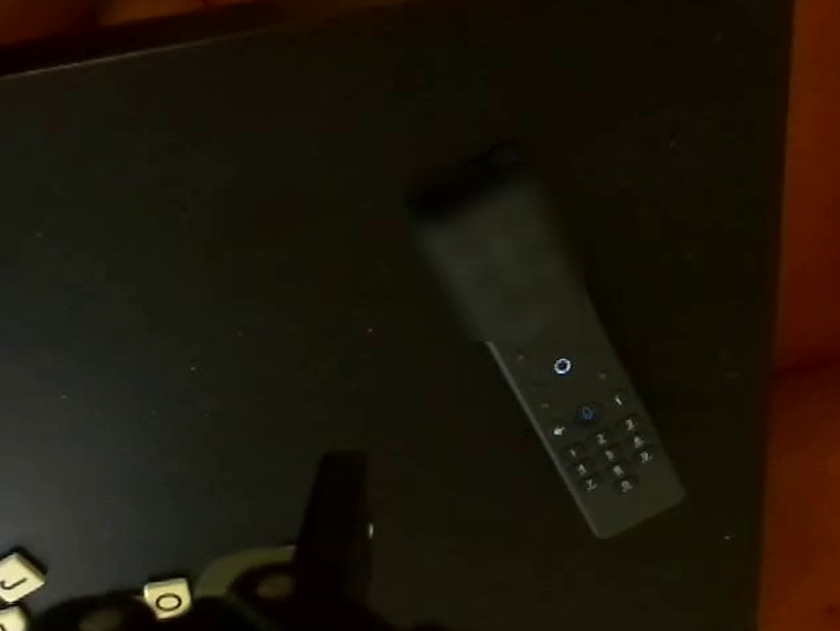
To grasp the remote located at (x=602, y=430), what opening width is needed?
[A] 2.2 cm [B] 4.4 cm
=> [B]
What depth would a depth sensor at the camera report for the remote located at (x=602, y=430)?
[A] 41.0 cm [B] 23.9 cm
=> [A]
